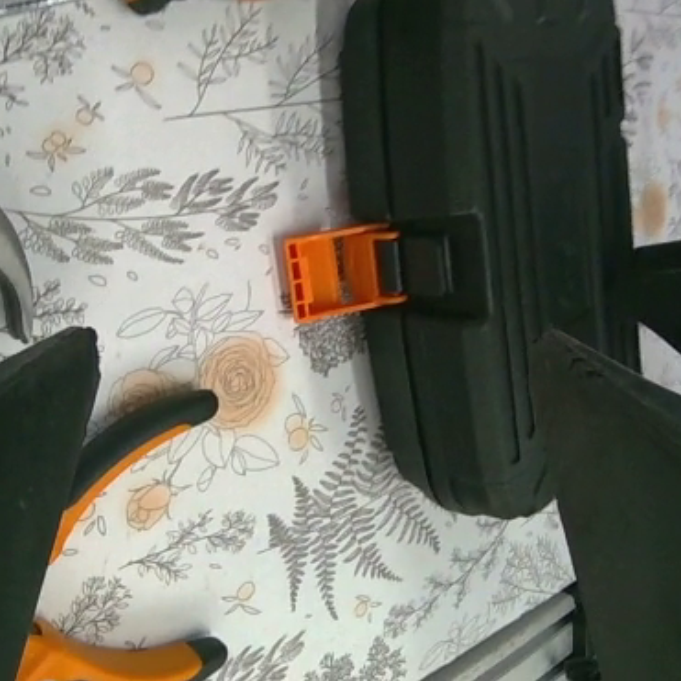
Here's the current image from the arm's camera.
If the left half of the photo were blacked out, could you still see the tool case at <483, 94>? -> Yes
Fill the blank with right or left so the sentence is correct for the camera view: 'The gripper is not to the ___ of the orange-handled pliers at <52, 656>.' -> Left
